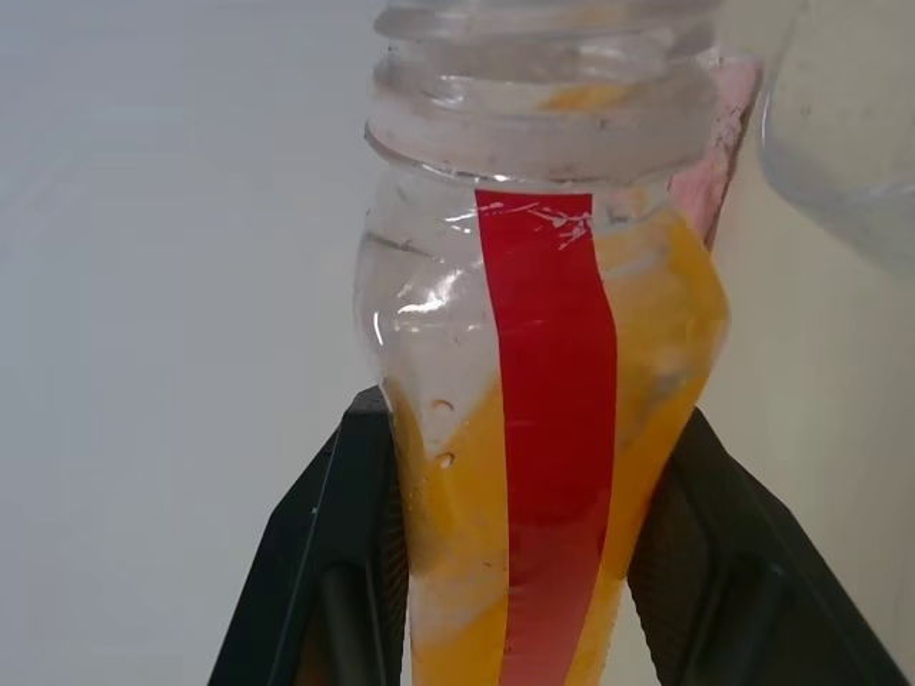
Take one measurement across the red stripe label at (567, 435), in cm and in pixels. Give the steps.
True size ≈ 1.2 cm
Opposite edges: (505, 438), (614, 433)
Size in pixels = sqrt((614 - 505)^2 + (438 - 433)^2) = 109 px
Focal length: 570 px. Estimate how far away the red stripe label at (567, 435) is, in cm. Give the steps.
Distance = focal length * true size / size in pixels = 570 * 1.2 / 109 = 6.3 cm
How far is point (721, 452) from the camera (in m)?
0.069
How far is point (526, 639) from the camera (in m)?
0.074
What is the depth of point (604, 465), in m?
0.063
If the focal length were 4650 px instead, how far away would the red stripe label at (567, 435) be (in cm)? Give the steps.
Distance = focal length * true size / size in pixels = 4650 * 1.2 / 109 = 51.2 cm
